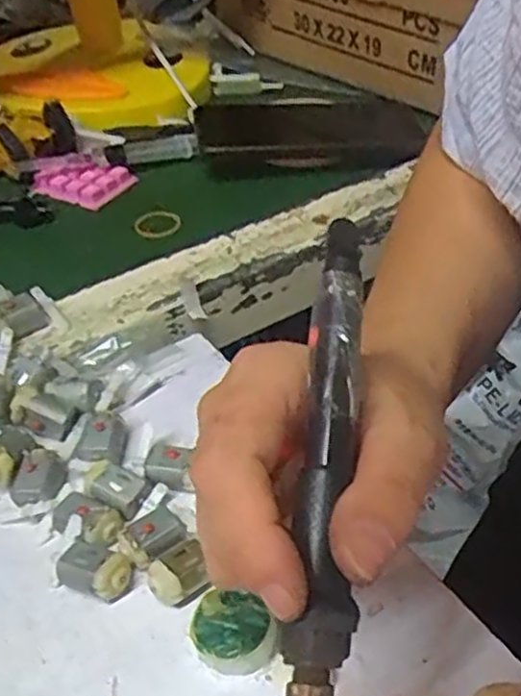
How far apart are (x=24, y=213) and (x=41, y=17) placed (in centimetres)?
37.3

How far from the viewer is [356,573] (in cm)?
17.5

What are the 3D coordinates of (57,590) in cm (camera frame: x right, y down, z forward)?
(-8.7, 10.5, 30.9)

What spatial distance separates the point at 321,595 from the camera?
0.182 meters

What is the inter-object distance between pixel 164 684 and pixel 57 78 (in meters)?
0.523

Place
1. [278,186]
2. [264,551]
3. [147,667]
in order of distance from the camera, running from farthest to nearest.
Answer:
[278,186] > [147,667] > [264,551]

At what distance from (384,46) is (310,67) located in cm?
9.9

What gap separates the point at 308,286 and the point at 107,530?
0.752 ft

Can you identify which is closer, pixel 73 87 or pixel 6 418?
pixel 6 418

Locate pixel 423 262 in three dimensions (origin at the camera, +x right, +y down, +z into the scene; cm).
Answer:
(7.9, -3.9, 35.3)

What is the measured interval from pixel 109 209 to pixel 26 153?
68 millimetres

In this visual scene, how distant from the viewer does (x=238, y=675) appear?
0.271 meters

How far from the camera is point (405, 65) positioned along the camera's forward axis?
621 mm

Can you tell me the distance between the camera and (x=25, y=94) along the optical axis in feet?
2.037

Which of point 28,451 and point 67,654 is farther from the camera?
point 28,451

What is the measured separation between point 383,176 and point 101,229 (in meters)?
0.199

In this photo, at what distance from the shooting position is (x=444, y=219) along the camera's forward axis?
1.219 feet

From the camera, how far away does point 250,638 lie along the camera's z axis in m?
0.266

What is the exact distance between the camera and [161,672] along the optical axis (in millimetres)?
277

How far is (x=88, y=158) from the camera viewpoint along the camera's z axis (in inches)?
22.49

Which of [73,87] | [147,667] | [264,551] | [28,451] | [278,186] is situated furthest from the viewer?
[73,87]

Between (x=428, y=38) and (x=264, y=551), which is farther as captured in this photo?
(x=428, y=38)

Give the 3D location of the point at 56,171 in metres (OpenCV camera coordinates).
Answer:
(-0.140, -0.118, 0.564)
